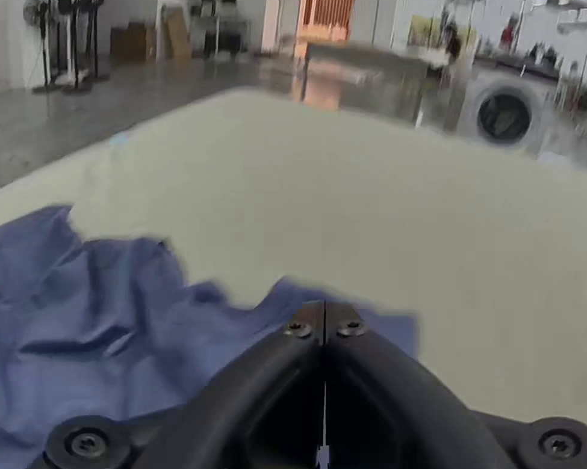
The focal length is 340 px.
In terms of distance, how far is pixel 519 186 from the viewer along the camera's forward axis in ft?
2.149

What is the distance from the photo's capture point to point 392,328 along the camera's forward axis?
12.87 inches

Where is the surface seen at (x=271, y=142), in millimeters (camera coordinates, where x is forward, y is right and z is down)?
(714, -48, -197)

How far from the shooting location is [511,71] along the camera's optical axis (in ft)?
5.051

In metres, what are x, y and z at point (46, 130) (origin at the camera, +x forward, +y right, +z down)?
(2.038, -1.860, -0.648)

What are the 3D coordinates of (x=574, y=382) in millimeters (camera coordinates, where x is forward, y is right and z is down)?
(265, 285, 180)

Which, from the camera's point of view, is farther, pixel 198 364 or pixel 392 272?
pixel 392 272

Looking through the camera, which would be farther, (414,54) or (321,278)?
(414,54)

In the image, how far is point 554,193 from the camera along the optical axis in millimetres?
639

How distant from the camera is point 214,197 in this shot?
50.8cm

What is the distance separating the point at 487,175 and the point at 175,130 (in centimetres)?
72.0

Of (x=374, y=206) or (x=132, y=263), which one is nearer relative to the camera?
(x=132, y=263)

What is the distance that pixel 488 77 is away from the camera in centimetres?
160.5

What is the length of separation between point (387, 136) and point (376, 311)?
60.8 cm

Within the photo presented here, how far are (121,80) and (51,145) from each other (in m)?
2.000

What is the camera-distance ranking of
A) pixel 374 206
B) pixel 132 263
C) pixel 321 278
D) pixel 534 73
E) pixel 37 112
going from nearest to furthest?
pixel 132 263, pixel 321 278, pixel 374 206, pixel 534 73, pixel 37 112

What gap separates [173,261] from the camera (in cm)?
34.0

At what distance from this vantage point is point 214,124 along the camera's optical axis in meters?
0.767

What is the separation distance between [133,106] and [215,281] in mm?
2867

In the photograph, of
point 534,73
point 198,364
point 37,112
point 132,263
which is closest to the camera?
point 198,364

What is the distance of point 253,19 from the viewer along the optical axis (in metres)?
5.588

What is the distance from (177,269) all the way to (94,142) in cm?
209.6

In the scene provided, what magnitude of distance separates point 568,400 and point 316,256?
0.335 m
